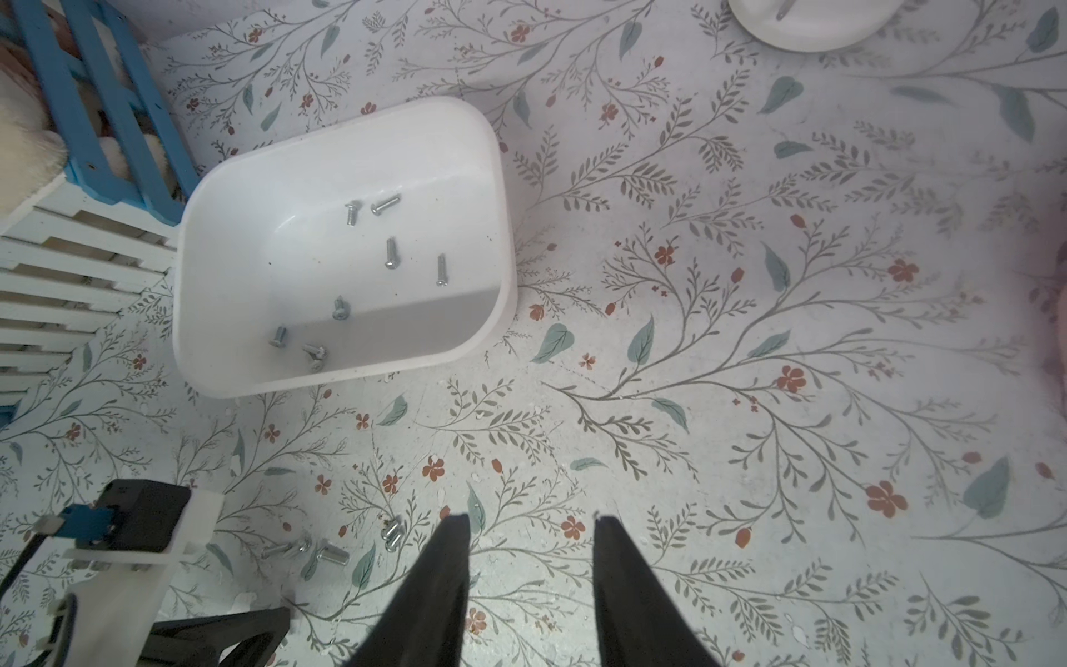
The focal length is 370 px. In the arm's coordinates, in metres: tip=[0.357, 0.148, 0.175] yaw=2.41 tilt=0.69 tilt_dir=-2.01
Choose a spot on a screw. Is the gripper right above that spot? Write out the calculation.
Screw: at (390, 244)
Where the gripper would land: (586, 457)
Offset right in the picture ≈ -0.154 m
Offset up in the picture ≈ 0.151 m
Picture right, in the arm's axes = (cos(yaw), sin(yaw)) = (cos(2.41), sin(2.41)) = (-0.744, 0.668)
Picture up, in the arm's axes = (-sin(yaw), cos(yaw)) = (-0.668, -0.744)
Move = offset right × picture right + offset up × picture up = -0.154 × (-0.744, 0.668) + 0.151 × (-0.668, -0.744) = (0.014, -0.215) m
Target = tip + move = (0.357, 0.148) + (0.014, -0.215) = (0.371, -0.067) m
Distance to move = √(0.014² + (-0.215)²) = 0.215 m
Lined up (within 0.02 m)? 0.215 ≥ 0.02, so no
